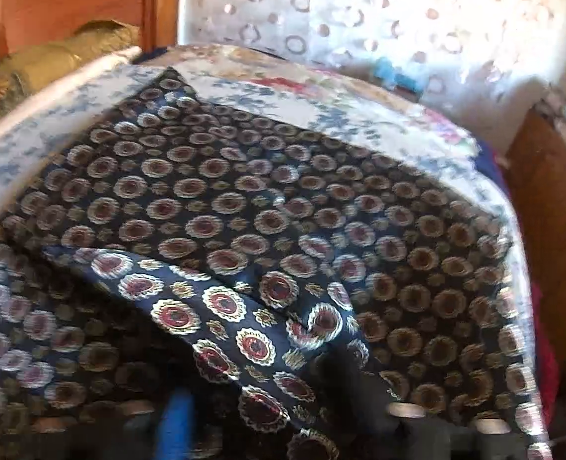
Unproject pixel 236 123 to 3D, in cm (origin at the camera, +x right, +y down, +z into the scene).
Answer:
(-3.5, -8.5, 22.9)

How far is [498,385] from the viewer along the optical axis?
0.089 metres

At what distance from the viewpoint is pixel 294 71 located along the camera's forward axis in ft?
3.798

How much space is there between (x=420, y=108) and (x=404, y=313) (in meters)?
1.285

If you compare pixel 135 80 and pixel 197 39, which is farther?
pixel 197 39

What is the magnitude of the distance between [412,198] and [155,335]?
0.158 meters

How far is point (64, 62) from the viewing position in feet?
0.881

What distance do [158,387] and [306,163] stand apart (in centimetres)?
16.1

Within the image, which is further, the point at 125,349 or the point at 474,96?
the point at 474,96

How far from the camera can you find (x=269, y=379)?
0.089 m

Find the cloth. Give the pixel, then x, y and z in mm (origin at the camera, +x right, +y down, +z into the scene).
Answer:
[278, 219], at (-2, -5, 157)

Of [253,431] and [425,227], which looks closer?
[253,431]

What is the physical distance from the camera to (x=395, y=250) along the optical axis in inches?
6.17

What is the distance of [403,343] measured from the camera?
126 mm

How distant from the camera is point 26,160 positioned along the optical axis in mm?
191

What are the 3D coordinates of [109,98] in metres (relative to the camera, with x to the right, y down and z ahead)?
(-0.185, -0.152, 0.273)

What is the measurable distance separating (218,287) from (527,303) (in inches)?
8.55

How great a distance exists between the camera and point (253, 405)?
0.264ft
